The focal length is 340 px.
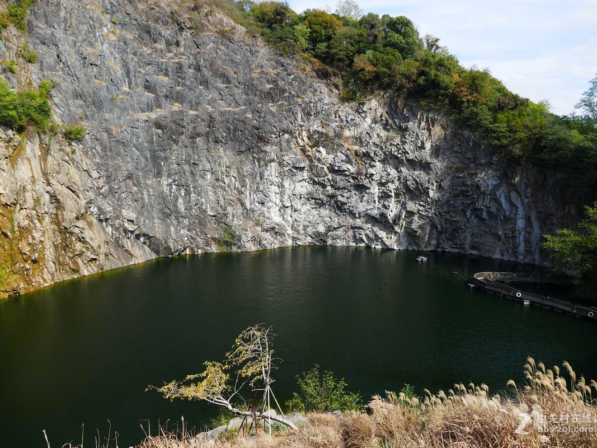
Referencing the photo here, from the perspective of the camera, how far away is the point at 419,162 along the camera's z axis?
56780 mm

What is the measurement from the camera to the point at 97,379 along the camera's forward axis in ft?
57.5

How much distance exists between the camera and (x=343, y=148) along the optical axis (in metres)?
59.3

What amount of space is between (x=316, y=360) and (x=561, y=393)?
1455cm

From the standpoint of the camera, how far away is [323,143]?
59190mm

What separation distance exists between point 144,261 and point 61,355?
26434 millimetres

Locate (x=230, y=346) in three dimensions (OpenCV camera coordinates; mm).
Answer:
(-4206, 7499, 20921)

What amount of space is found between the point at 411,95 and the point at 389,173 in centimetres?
1374

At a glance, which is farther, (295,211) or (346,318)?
(295,211)

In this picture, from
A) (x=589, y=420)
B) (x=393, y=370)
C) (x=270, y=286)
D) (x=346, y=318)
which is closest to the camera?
(x=589, y=420)

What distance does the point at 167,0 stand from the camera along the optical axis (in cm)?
5559

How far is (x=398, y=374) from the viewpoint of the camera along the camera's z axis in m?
18.5

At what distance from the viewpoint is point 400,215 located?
192 feet

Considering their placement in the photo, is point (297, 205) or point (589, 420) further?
point (297, 205)

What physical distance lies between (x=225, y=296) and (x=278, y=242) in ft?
89.6

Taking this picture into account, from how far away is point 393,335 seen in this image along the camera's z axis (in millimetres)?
23366

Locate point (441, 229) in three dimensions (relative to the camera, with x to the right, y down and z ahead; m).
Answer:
(23.22, 0.86, 56.09)

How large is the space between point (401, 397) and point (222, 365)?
489 inches

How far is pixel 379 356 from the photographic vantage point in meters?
20.4

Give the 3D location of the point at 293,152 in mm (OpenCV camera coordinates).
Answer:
(-911, -12124, 58181)

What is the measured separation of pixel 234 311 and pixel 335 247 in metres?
34.3

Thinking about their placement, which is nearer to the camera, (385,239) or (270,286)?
(270,286)

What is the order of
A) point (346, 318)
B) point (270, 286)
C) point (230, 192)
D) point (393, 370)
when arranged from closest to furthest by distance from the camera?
point (393, 370), point (346, 318), point (270, 286), point (230, 192)
